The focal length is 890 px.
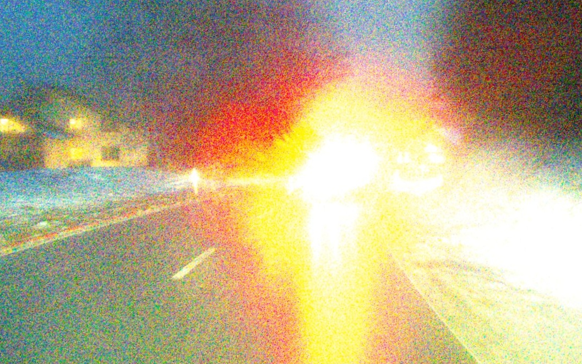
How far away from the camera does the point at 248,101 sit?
173 ft

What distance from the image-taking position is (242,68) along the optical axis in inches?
2062

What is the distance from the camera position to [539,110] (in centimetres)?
2739

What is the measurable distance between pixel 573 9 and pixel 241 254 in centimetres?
1209

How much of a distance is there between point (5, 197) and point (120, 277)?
1213 cm

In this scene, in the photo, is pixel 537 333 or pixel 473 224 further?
pixel 473 224

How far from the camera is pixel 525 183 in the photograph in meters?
19.7

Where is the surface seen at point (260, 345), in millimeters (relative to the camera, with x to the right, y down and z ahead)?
(-255, 1316, 7546)

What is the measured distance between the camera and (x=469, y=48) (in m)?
41.5

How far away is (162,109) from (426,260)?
45607 millimetres

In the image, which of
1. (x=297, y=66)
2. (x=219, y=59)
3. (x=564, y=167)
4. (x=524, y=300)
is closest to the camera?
(x=524, y=300)

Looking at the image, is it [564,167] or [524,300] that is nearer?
[524,300]

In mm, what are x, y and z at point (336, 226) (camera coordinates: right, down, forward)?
(1700, 1593, 33500)

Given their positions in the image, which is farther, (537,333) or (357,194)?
(357,194)

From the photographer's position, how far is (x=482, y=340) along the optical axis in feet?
25.6

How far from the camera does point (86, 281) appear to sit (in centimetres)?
1119

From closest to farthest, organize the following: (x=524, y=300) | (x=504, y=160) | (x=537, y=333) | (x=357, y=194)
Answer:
(x=537, y=333), (x=524, y=300), (x=504, y=160), (x=357, y=194)

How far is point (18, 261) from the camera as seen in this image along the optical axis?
43.6 ft

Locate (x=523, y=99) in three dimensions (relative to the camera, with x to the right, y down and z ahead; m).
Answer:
(8.16, -2.75, 31.05)

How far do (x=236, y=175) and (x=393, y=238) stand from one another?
37873 millimetres

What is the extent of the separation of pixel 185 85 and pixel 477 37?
2292cm

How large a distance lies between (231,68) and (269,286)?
136 ft

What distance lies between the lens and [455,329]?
331 inches
